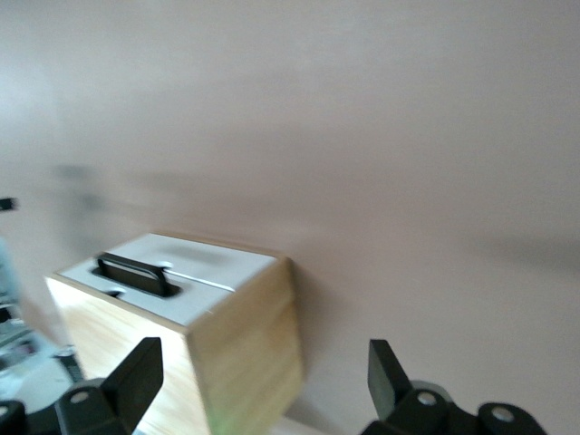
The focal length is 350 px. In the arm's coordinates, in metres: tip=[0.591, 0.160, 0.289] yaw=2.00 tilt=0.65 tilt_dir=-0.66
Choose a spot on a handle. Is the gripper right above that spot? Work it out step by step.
Handle: at (136, 275)
Spot straight below the gripper: (426, 187)
Error right in the image ≈ -0.337 m
Error up in the image ≈ -0.144 m
Image right, in the arm's axes = (cos(yaw), sin(yaw)) = (cos(2.00), sin(2.00)) = (-0.416, 0.909)
Image up, in the arm's axes = (-sin(yaw), cos(yaw)) = (-0.909, -0.416)
Move = error right * image right + error up * image up = -0.337 * (-0.416, 0.909) + (-0.144) * (-0.909, -0.416) = (0.271, -0.246) m
Goal = tip + move = (0.591, 0.160) + (0.271, -0.246) = (0.862, -0.086) m
Distance to move = sqrt(0.271^2 + (-0.246)^2) = 0.366 m
Lined up (within 0.02 m)? 0.366 >= 0.02, so no
